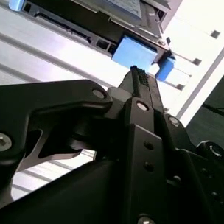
<question>In this picture, how far from the camera is pixel column 120, row 10?</question>
<answer>21.4 centimetres</answer>
<question>In this picture, how far from the camera is the disk at column 90, row 0?</question>
<answer>19.8 centimetres</answer>
<question>In this picture, how far from the camera is pixel column 25, row 101?</question>
<answer>9.2 centimetres</answer>
<question>In this picture, how far from the camera is pixel column 221, row 102?</question>
<answer>132.5 centimetres</answer>
<question>In this picture, how far from the camera is pixel column 152, row 193?</question>
<answer>7.6 centimetres</answer>
